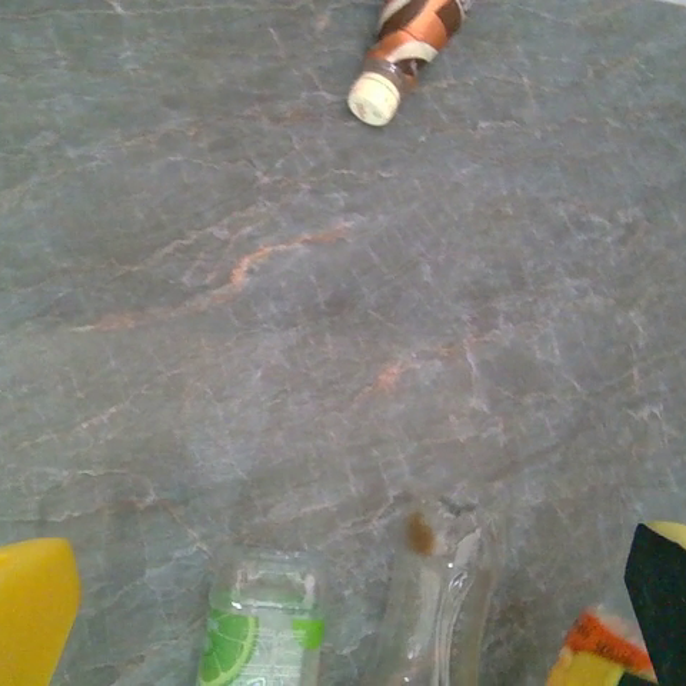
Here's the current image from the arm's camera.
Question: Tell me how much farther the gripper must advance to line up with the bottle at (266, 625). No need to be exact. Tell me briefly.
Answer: Roughly 0.10 m ahead of the tips.

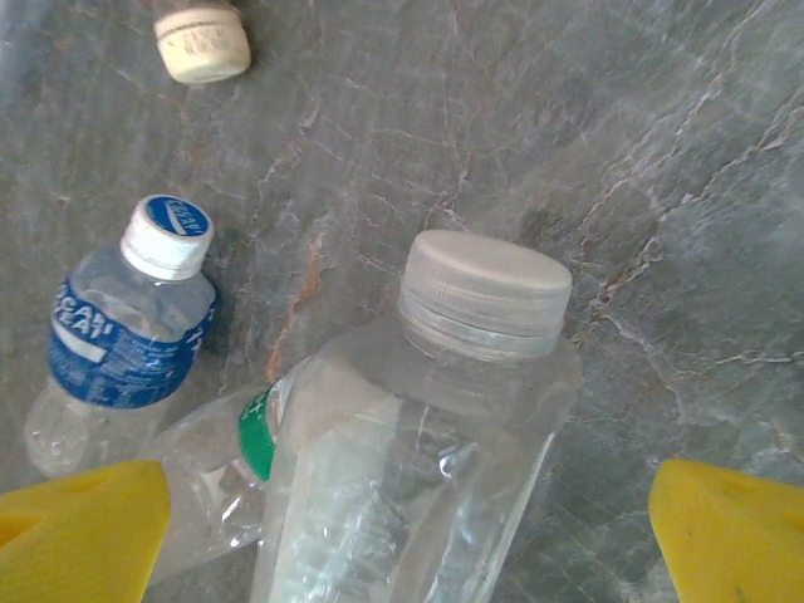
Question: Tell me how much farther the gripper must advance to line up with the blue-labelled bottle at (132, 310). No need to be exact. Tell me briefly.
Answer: Roughly 0.11 m ahead of the tips.

